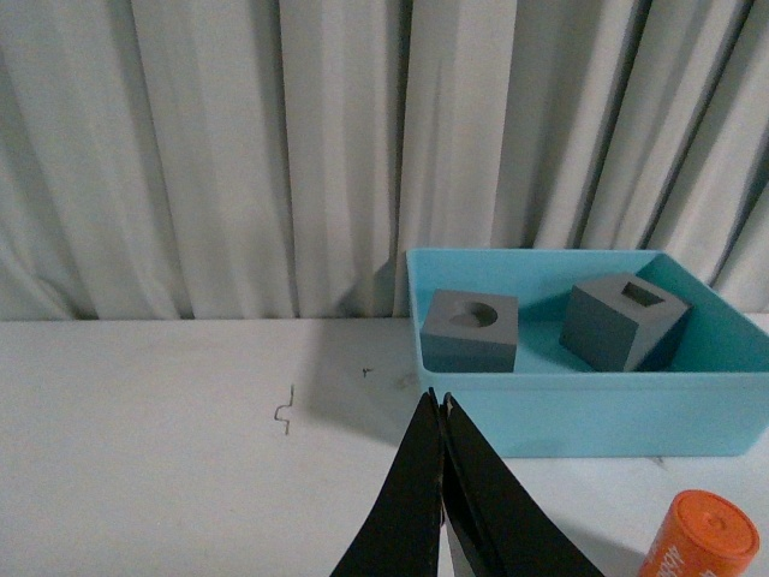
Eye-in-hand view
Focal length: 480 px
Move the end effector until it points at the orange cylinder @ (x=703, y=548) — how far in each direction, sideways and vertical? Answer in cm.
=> Right: 17.3 cm, down: 19.0 cm.
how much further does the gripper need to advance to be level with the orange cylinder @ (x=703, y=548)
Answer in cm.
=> 8.5 cm.
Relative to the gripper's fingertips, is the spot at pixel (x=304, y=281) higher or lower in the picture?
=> Higher.
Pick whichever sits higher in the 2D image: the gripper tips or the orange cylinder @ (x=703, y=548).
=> The gripper tips.
